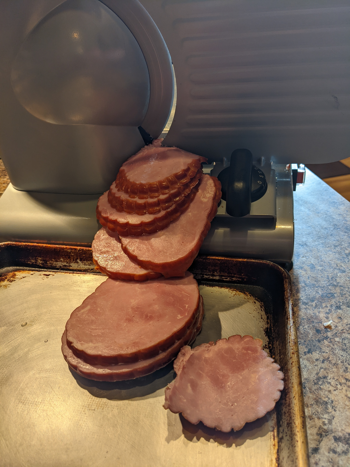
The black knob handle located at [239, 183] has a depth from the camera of 37 centimetres.
